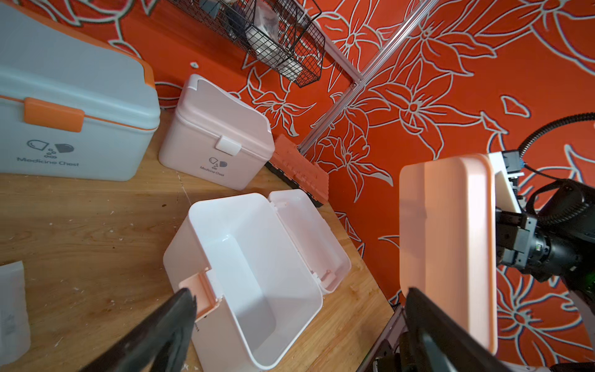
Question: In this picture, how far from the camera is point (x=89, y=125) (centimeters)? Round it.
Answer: About 28 cm

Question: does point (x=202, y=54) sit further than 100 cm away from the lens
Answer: Nope

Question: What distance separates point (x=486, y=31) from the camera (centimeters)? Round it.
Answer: About 63 cm

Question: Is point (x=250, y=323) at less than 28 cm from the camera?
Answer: Nope

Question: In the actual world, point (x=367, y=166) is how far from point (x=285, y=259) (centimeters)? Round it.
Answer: About 58 cm

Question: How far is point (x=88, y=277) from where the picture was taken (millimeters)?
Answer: About 273 mm

